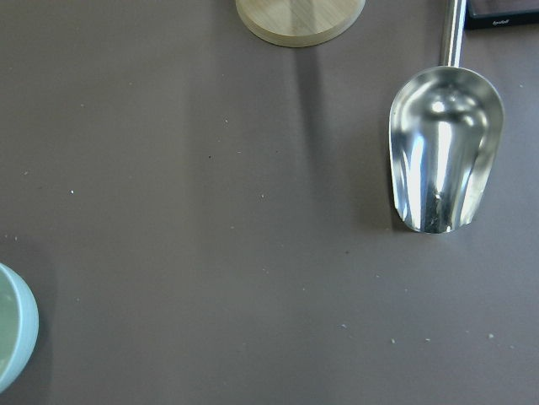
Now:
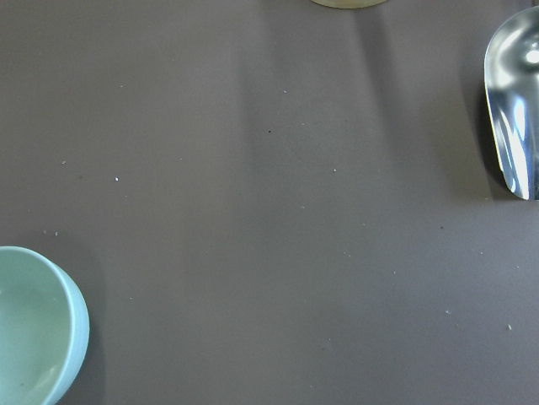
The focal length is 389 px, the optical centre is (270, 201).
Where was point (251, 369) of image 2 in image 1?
[175, 366]
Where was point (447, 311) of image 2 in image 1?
[343, 325]
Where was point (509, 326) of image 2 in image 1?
[393, 340]
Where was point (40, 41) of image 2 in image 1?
[11, 57]
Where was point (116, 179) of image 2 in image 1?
[72, 191]
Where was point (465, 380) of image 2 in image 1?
[351, 383]
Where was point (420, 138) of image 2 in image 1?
[338, 172]
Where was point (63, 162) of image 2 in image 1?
[25, 173]
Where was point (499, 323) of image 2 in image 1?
[385, 337]
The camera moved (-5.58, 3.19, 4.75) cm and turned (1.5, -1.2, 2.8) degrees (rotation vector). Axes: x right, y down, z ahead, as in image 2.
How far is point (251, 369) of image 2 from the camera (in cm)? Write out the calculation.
Match in image 1: (175, 366)
Lens distortion: small
Without the rotation = (175, 366) rotated by (-1.5, 1.2, -2.8) degrees = (191, 382)
Shift in x = 191 - 251 = -60 px
Pixels from centre = 191 - 270 = -79 px
Depth = (focal length · move right - pixels from centre · move ahead) / shift = (389 · (-5.58) - (-79) · 4.75) / (-60) = (-2170.62 - (-375.25)) / (-60) = -1795.37 / (-60) = 29.9 cm
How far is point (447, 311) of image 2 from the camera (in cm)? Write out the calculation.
Match in image 1: (343, 325)
Lens distortion: small
Without the rotation = (343, 325) rotated by (-1.5, 1.2, -2.8) degrees = (358, 333)
Shift in x = 358 - 447 = -89 px
Pixels from centre = 358 - 270 = 88 px
Depth = (focal length · move right - pixels from centre · move ahead) / shift = (389 · (-5.58) - 88 · 4.75) / (-89) = (-2170.62 - 418) / (-89) = -2588.62 / (-89) = 29.1 cm
